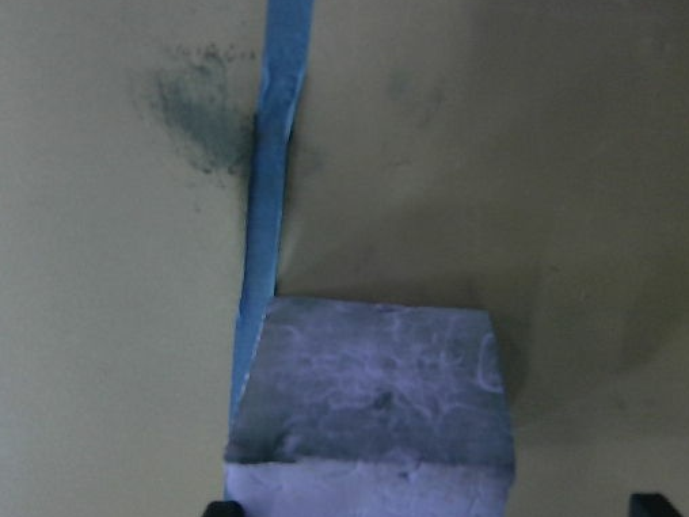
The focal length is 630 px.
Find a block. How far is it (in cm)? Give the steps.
Position in the image: (372, 457)
Edges: (227, 453), (513, 453)
Size in pixels = 513 - 227 = 286 px
Real size: about 5.9 cm
Distance = focal length * real size / size in pixels = 630 * 5.9 / 286 = 13.0 cm
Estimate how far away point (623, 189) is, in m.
0.159
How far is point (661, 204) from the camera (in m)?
0.161
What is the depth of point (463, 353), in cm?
15.9
